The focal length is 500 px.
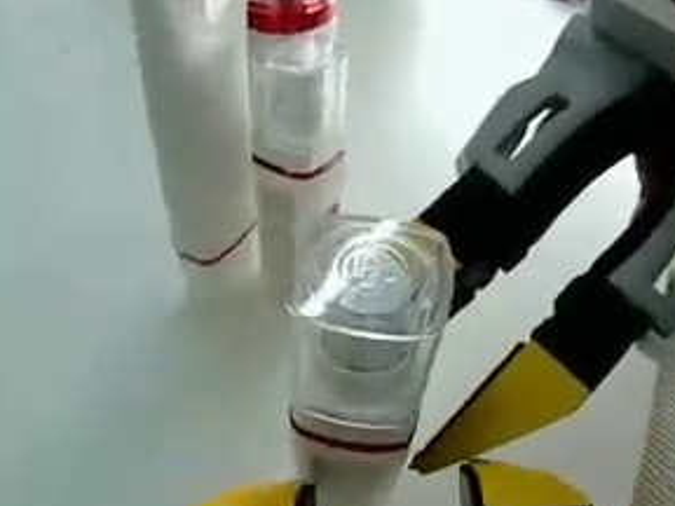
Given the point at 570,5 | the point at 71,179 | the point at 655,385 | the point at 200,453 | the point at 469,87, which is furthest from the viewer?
the point at 570,5

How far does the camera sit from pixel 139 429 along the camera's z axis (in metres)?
0.184

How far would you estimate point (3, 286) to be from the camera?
0.232 metres

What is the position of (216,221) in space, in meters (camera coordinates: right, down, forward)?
(-0.049, -0.013, 0.198)

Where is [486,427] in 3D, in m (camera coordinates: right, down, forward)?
(0.035, 0.043, 0.111)

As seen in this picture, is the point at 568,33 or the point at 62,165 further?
the point at 62,165

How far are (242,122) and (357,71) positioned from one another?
0.300m

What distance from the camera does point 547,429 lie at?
190 millimetres

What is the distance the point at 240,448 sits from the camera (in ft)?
0.600

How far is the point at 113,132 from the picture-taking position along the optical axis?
0.350 meters

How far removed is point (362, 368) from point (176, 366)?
0.459 feet

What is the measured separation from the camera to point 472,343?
0.225 metres

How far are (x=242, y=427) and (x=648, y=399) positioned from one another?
0.616 feet

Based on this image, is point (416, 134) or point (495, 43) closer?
point (416, 134)

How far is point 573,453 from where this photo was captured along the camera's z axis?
182 mm

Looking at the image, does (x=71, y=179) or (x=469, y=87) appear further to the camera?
(x=469, y=87)

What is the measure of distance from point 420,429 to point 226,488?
8.1 centimetres

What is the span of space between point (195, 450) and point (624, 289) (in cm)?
16.2

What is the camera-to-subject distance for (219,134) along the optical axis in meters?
0.174

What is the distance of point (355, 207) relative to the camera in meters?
0.295

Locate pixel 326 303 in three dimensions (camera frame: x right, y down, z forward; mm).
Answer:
(-2, 10, 94)

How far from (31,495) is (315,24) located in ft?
0.736

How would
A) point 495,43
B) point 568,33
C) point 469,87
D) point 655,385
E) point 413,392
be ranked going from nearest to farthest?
point 413,392 < point 568,33 < point 655,385 < point 469,87 < point 495,43
